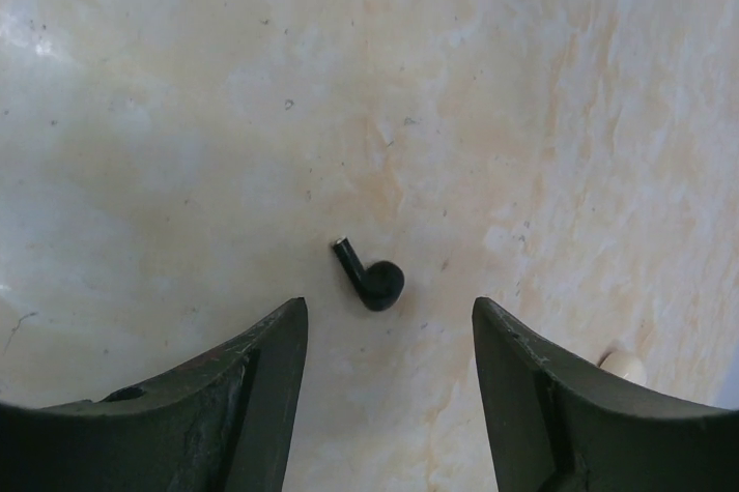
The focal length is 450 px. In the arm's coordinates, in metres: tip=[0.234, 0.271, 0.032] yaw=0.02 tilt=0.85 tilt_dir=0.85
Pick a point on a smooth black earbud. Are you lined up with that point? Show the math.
Smooth black earbud: at (377, 284)
Where the gripper would land if it went straight down: (360, 292)
Offset right in the picture ≈ 0.008 m
Offset up in the picture ≈ 0.002 m
Picture right, in the arm's axes = (cos(yaw), sin(yaw)) = (cos(0.02), sin(0.02)) = (1.000, 0.020)
Picture up, in the arm's axes = (-sin(yaw), cos(yaw)) = (-0.020, 1.000)
Move = offset right × picture right + offset up × picture up = 0.008 × (1.000, 0.020) + 0.002 × (-0.020, 1.000) = (0.008, 0.002) m
New position = tip + move = (0.234, 0.271) + (0.008, 0.002) = (0.242, 0.273) m
Length of the move = √(0.008² + 0.002²) = 0.008 m
Lined up (within 0.02 m)? 0.008 < 0.02, so yes
